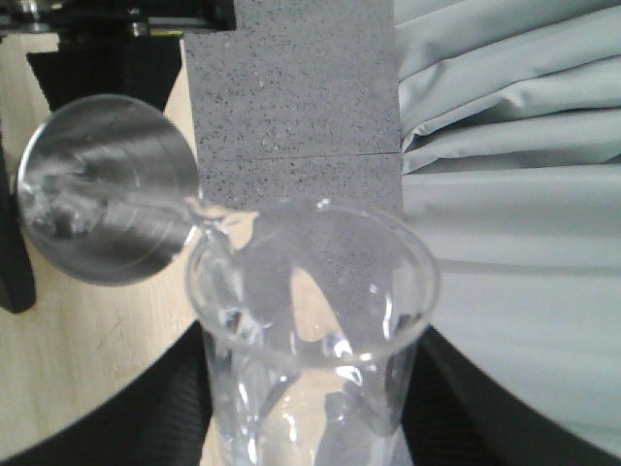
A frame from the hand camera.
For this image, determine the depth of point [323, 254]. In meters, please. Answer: roughly 0.147 meters
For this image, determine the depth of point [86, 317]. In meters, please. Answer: roughly 0.251 meters
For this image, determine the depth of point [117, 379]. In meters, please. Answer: roughly 0.266 meters
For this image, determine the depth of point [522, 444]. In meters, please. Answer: roughly 0.066 meters
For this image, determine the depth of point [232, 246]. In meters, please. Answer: roughly 0.131 meters
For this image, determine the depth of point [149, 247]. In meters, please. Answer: roughly 0.123 meters
